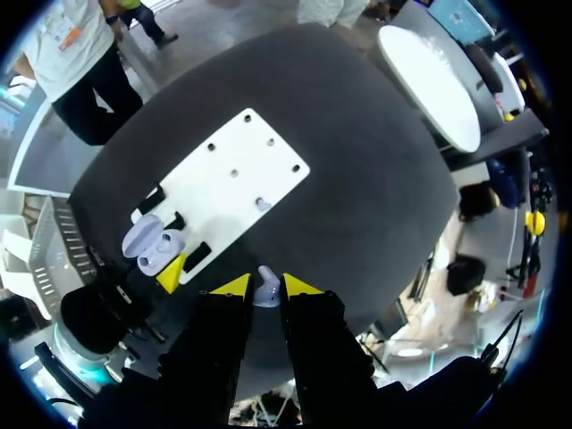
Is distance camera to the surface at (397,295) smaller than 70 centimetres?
Yep
